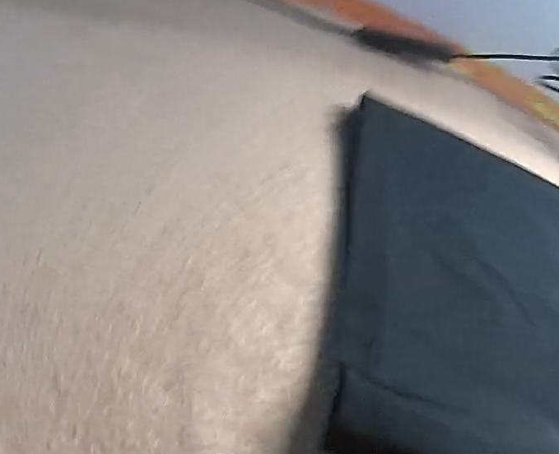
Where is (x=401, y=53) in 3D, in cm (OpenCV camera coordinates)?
(8.4, -13.1, 35.3)

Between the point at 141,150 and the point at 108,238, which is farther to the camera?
the point at 141,150

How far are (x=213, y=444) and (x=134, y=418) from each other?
0.90 inches

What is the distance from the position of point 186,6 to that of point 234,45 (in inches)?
2.30

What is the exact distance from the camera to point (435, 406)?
0.143 m

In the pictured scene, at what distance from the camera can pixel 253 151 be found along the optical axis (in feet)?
0.712

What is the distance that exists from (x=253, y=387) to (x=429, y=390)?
0.188 feet

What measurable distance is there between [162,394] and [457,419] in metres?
0.089

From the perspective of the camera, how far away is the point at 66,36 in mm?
249

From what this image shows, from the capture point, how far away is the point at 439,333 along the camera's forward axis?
172 mm

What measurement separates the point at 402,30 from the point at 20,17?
29.9 centimetres

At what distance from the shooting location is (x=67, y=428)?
118 mm

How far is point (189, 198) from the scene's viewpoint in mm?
187

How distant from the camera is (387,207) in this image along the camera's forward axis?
0.211m

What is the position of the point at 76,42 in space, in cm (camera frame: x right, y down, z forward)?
(-11.1, -10.3, 24.6)

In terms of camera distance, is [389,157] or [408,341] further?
[389,157]

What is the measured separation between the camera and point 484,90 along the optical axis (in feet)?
1.208

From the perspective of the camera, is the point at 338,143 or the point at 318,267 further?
the point at 338,143

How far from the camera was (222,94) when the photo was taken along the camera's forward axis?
242 mm

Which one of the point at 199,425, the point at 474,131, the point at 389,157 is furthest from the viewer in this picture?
the point at 474,131

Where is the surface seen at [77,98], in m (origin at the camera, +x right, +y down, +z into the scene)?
(-0.092, -0.061, 0.213)

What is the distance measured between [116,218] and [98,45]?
129 mm

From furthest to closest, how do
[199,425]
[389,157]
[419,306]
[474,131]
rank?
[474,131], [389,157], [419,306], [199,425]
